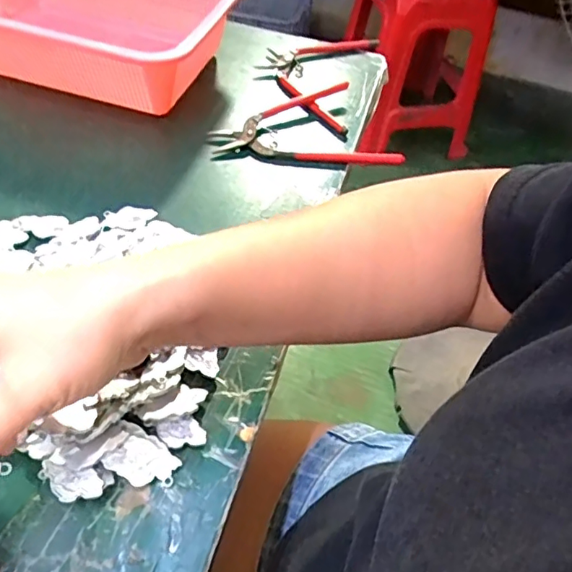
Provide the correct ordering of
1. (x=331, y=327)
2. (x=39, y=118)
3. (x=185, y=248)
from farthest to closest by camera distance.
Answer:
(x=39, y=118), (x=331, y=327), (x=185, y=248)

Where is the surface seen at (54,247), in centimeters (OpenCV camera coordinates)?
(-15.8, -2.6, 37.1)

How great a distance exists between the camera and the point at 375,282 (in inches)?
10.74

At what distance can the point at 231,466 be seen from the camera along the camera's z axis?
0.296 m

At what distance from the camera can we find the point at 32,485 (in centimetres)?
28.1

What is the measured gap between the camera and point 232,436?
12.14 inches

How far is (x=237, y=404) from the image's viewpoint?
319mm

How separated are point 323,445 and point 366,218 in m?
0.253

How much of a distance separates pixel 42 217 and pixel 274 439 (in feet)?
0.948

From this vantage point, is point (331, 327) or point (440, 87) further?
point (440, 87)

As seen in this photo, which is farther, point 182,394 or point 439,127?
point 439,127

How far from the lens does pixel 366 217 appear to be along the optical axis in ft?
0.907

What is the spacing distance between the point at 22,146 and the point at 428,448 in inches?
15.78

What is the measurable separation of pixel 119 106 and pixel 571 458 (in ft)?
1.477

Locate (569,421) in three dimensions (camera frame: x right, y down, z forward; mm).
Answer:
(91, 44, 175)

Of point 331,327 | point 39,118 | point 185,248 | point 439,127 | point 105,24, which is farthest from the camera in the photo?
point 439,127

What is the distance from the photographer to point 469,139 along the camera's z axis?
157.9 centimetres

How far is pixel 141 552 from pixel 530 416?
0.632 feet

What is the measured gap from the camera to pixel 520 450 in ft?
0.594

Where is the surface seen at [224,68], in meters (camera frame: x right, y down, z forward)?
(-0.060, -0.213, 0.533)

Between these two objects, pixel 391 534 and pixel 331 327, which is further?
pixel 331 327

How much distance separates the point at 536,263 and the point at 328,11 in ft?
6.623

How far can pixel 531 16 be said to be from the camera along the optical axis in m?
1.544
